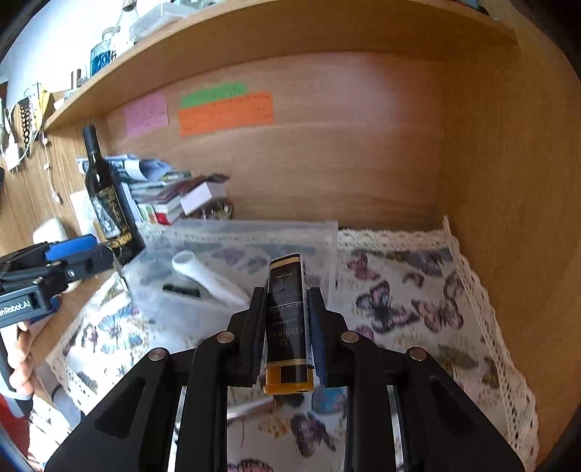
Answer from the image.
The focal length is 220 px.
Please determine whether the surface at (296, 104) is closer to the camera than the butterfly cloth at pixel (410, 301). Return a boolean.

false

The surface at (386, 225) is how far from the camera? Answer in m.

approx. 0.421 metres

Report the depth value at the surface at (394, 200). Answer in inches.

approx. 15.4 inches

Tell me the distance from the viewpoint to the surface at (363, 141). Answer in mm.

approx. 349 millimetres

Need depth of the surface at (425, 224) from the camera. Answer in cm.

approx. 39.7 centimetres

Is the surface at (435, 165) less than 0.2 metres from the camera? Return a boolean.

false

